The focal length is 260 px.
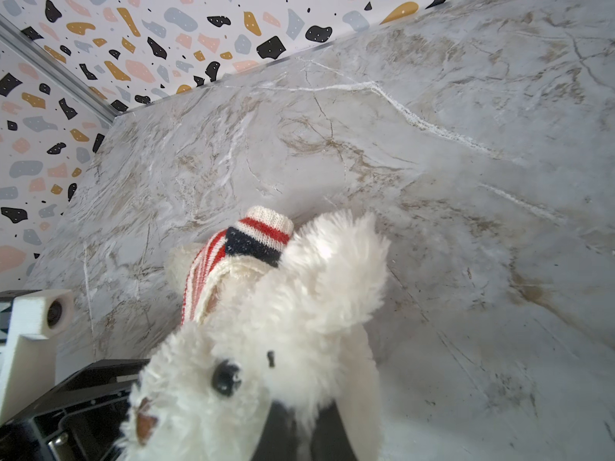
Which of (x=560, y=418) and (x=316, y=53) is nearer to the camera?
(x=560, y=418)

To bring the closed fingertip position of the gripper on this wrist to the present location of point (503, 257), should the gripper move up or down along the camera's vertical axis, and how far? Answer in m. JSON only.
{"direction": "up", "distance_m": 0.029}

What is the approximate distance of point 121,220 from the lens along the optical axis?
473 millimetres

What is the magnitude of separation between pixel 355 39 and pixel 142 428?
49.5cm

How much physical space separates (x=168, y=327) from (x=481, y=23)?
53.5 centimetres

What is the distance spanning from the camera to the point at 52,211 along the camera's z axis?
0.619 metres

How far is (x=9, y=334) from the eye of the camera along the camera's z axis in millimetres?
177

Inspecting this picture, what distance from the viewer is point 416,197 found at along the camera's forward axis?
270 mm

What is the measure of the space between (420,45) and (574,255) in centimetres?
29.9

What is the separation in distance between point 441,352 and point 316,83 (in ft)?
1.243

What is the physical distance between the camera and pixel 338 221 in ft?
0.345

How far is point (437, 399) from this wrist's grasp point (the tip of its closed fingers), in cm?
16.3

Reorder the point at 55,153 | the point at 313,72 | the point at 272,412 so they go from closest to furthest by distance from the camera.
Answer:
the point at 272,412 < the point at 313,72 < the point at 55,153

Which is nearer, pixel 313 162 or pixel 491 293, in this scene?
pixel 491 293

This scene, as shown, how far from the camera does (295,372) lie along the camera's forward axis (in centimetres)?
7.3

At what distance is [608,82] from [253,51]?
0.515m

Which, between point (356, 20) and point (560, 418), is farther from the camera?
point (356, 20)

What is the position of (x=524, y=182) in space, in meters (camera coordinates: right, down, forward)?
(0.195, -0.041, 0.236)

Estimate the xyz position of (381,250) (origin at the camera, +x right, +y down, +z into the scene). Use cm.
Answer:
(2.7, 0.7, 9.4)

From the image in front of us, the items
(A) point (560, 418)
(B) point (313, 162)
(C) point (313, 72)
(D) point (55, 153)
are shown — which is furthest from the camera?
(D) point (55, 153)

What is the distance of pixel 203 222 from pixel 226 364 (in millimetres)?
322

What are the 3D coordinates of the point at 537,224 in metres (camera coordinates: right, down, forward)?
(0.192, -0.005, 0.220)

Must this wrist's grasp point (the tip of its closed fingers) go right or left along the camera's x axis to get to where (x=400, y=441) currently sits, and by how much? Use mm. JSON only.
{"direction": "right", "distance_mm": 73}

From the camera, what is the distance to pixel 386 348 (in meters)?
0.227

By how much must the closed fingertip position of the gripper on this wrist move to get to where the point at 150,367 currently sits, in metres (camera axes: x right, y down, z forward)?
(-0.060, 0.002, 0.008)

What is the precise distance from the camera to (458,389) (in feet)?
0.650

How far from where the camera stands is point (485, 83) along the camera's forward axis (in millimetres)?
291
